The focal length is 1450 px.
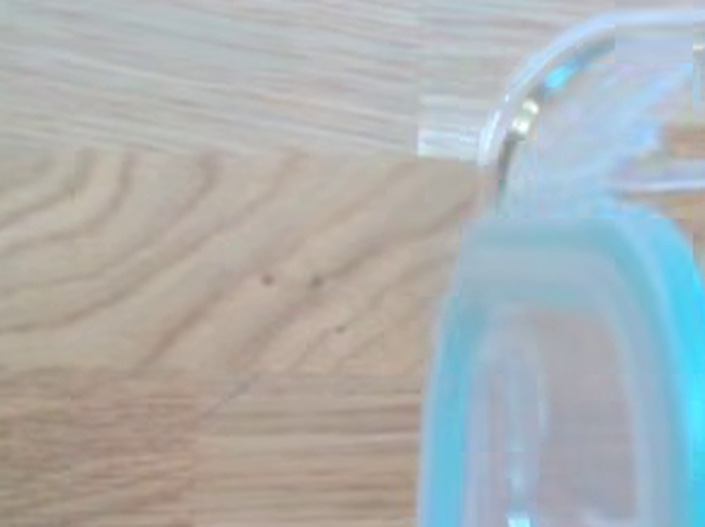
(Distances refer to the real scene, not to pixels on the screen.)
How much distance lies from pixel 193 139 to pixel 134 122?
15 mm

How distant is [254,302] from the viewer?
343 mm

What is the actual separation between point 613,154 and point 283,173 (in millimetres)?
78

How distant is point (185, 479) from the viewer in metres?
0.343

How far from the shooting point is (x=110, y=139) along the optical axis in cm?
34.7

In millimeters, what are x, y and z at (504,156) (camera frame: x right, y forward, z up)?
(36, 340, 25)

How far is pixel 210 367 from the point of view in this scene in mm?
344

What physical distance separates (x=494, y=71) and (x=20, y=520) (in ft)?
0.499

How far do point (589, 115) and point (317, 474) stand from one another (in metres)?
0.105

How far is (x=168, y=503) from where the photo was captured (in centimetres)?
34.4

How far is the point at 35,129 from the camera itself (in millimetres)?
348

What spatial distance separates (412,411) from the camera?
1.115 feet

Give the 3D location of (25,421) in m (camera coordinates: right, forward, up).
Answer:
(-0.076, 0.347, -0.037)

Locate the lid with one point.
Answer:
(577,496)

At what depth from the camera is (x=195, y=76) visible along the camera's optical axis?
0.345 m
